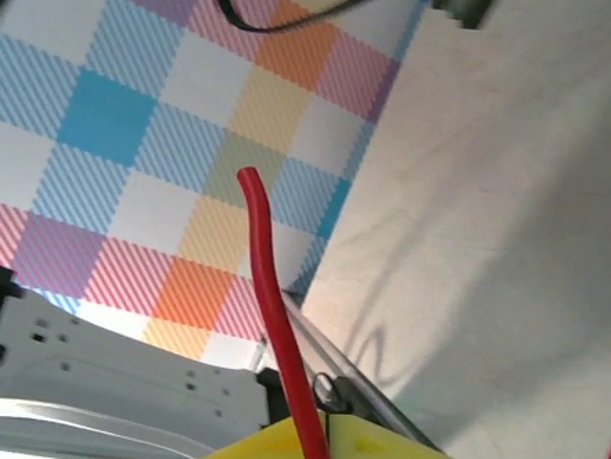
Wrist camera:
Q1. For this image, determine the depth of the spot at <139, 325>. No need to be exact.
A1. 28 inches.

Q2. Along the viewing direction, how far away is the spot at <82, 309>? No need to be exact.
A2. 27 inches.

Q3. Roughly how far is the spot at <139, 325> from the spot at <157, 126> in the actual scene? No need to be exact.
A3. 10 inches.

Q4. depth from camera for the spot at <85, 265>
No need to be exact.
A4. 26 inches.

